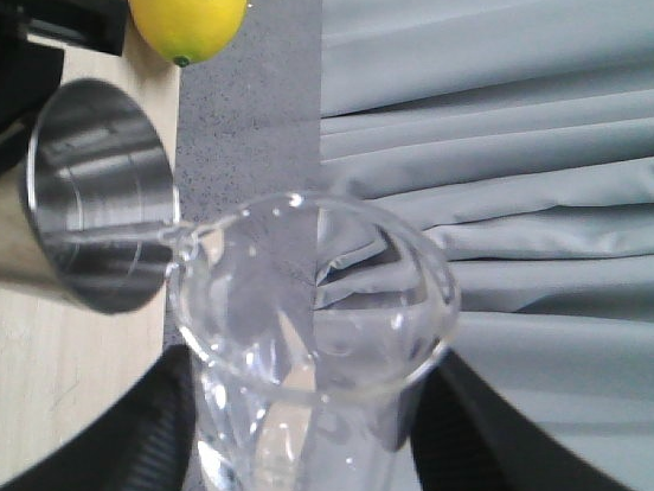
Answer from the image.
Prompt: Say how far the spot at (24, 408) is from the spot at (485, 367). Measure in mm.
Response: Approx. 469 mm.

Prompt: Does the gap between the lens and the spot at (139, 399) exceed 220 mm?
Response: No.

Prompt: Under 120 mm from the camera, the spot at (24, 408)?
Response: No.

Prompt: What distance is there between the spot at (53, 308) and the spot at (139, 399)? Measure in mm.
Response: Approx. 193 mm.

